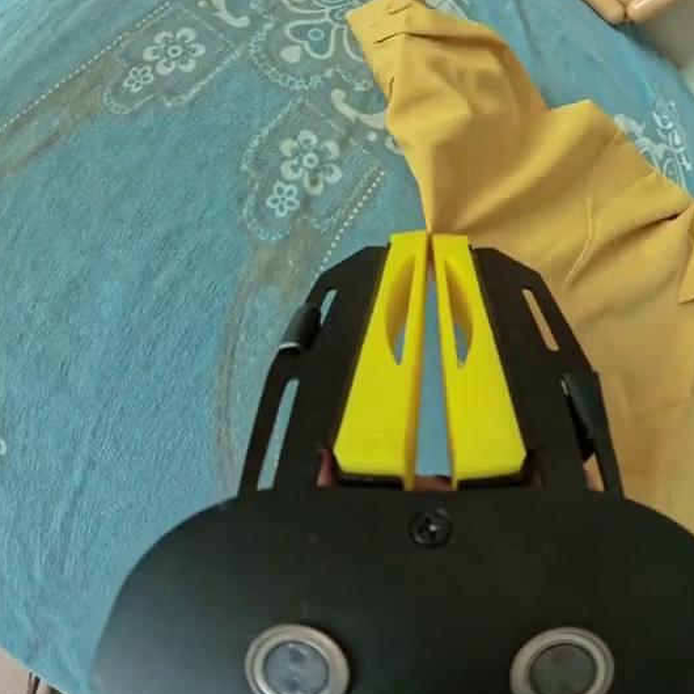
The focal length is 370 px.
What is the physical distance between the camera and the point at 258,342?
0.192 m

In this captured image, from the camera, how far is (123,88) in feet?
0.543

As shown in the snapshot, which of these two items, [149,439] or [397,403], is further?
[149,439]

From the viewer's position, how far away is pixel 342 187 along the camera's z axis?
19.9 centimetres

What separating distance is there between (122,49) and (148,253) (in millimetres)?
138

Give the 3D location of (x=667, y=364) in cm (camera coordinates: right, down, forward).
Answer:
(30.4, 3.7, 27.3)

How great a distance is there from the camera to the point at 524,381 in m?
0.073

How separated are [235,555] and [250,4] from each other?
29.0cm

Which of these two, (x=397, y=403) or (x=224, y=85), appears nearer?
(x=397, y=403)

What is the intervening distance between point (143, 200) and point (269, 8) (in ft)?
0.519

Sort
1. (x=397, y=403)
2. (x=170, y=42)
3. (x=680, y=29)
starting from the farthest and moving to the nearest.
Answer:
(x=680, y=29), (x=170, y=42), (x=397, y=403)

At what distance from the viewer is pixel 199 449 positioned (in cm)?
18.6

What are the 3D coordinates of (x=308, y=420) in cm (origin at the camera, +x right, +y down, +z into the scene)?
(-0.8, 1.5, 7.6)

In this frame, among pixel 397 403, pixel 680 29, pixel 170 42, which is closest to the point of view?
pixel 397 403

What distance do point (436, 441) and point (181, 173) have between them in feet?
0.682

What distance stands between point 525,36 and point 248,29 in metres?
0.253

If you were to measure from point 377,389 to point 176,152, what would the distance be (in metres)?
0.181

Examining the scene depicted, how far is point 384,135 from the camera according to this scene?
0.205m

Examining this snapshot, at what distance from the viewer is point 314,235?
197mm

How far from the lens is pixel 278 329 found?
19.4 centimetres

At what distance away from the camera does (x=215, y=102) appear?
0.589 ft

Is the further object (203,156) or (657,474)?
(657,474)

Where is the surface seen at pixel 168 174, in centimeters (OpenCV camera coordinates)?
(-10.2, -8.5, 17.7)
